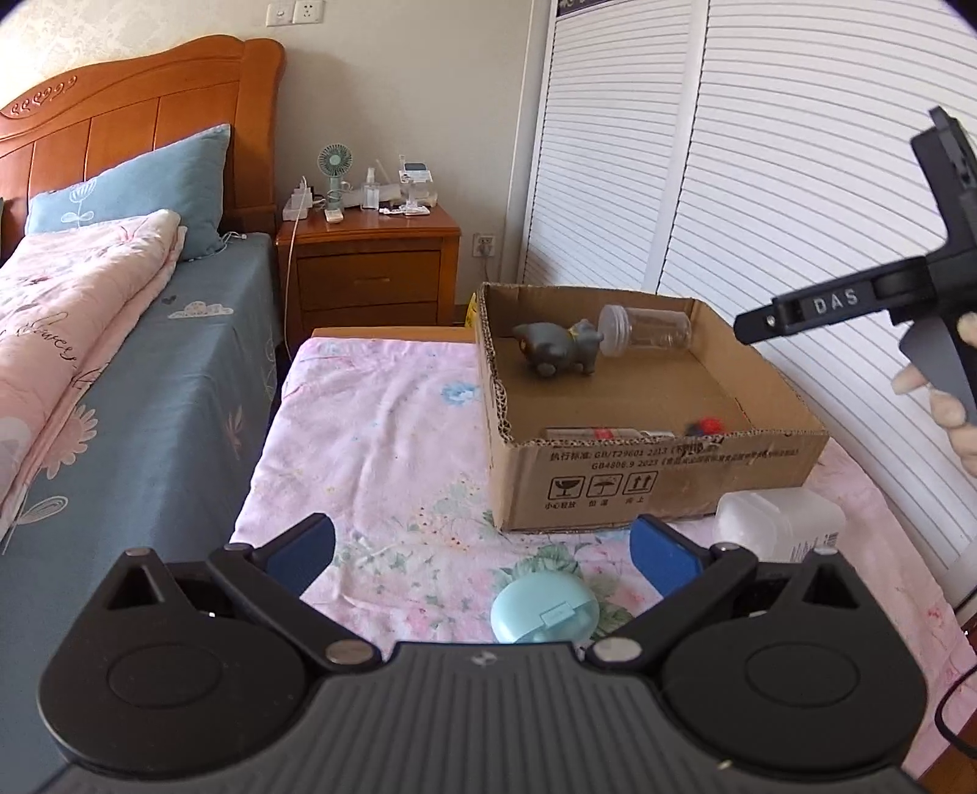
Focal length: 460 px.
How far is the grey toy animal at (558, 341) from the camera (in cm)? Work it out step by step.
Physical span ≈ 4.2 cm
Edges: (557, 324), (560, 370)
Span in pixels = sqrt((560 - 557)^2 + (370 - 324)^2) = 46 px
Distance from the camera = focal length * physical span / span in pixels = 460 * 4.2 / 46 = 42.0 cm
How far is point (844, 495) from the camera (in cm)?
31.9
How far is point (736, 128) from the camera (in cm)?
56.4
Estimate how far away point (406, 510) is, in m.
0.292
